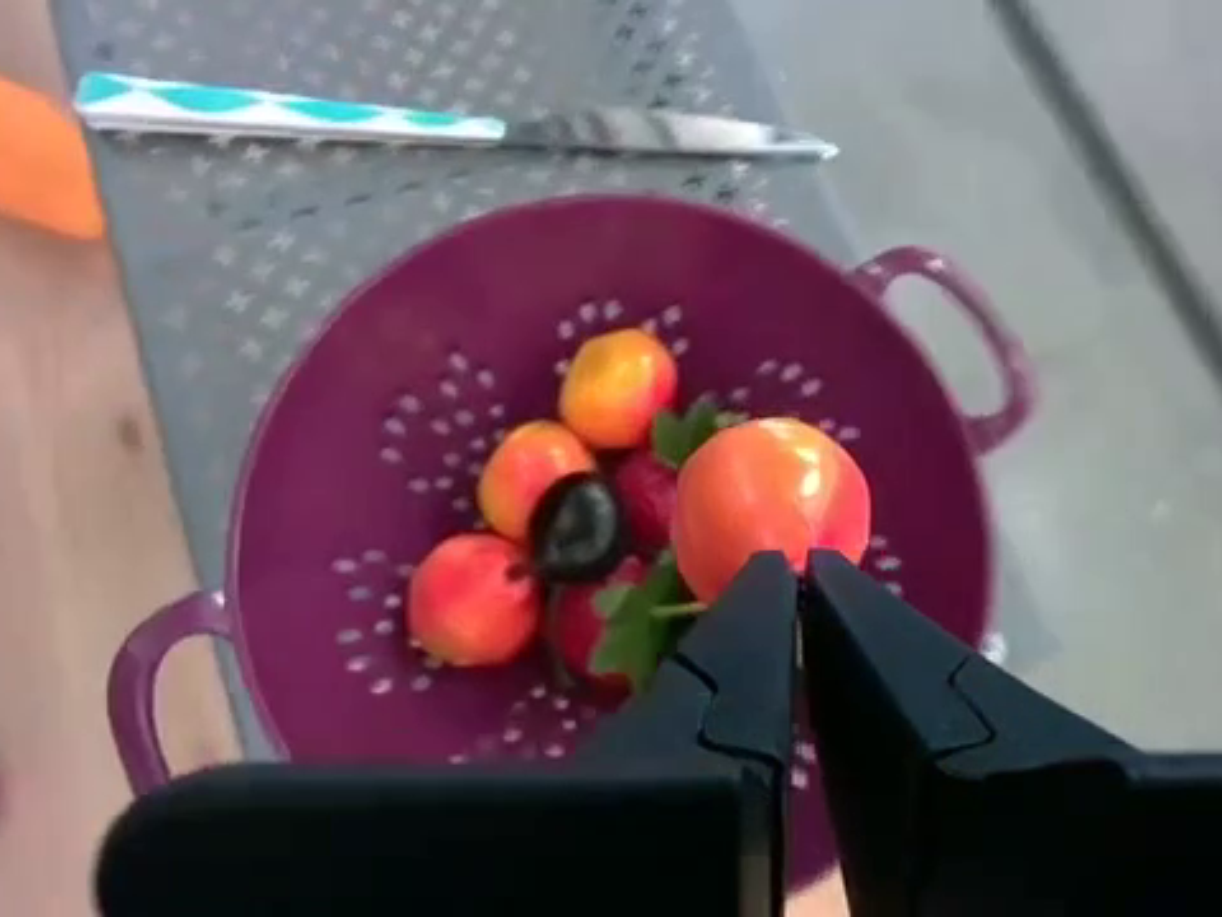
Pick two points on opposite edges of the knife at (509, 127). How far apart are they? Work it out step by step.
True size ≈ 23.1 cm
Endpoints: (74, 100), (837, 148)
Size in pixels = sqrt((837 - 74)^2 + (148 - 100)^2) = 765 px
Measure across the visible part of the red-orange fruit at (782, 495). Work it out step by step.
True size ≈ 3.2 cm
Endpoints: (669, 527), (863, 474)
Size in pixels = sqrt((863 - 669)^2 + (527 - 474)^2) = 201 px
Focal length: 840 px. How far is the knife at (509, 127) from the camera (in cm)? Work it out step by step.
Distance from the camera = focal length * true size / size in pixels = 840 * 23.1 / 765 = 25.4 cm
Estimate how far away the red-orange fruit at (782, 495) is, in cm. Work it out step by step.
Distance from the camera = focal length * true size / size in pixels = 840 * 3.2 / 201 = 13.4 cm
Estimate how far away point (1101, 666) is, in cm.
128.9
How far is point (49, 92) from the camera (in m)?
0.39
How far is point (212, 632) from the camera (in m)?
0.15
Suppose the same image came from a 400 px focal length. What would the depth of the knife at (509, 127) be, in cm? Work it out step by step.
Distance from the camera = focal length * true size / size in pixels = 400 * 23.1 / 765 = 12.1 cm
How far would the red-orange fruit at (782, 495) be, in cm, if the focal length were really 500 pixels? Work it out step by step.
Distance from the camera = focal length * true size / size in pixels = 500 * 3.2 / 201 = 8.0 cm
